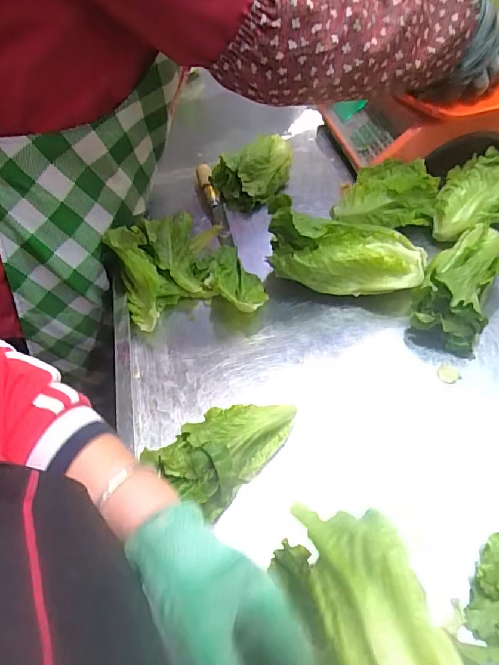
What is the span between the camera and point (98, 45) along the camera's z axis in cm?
42.9

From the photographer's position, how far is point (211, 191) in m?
0.736

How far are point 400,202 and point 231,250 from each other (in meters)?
0.238

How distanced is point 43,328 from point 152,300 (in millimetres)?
180

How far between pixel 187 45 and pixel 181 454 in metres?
0.374

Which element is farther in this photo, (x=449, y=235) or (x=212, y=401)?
(x=449, y=235)

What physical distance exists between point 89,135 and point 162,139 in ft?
0.369

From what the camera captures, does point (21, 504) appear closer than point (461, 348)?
Yes

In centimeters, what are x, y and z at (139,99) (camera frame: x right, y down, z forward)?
(-12.3, -26.0, 53.0)

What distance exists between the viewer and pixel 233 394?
0.543 metres

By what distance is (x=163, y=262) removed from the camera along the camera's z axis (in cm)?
63.4

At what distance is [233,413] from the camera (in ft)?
1.611

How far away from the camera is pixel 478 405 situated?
54.0cm

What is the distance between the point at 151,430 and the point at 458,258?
407 millimetres

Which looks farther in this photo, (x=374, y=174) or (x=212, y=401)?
(x=374, y=174)

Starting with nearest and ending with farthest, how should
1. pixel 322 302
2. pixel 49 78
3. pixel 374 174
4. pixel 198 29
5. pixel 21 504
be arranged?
pixel 21 504
pixel 198 29
pixel 49 78
pixel 322 302
pixel 374 174

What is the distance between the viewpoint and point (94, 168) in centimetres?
55.9

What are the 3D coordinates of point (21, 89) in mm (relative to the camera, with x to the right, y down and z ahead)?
(-221, -235, 459)

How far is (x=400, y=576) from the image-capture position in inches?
11.24

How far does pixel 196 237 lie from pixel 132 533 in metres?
0.481

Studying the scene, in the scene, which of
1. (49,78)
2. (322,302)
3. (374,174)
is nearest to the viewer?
(49,78)

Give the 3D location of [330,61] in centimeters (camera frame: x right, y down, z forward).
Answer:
(7.4, -24.7, 43.2)

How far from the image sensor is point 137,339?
1.975 ft
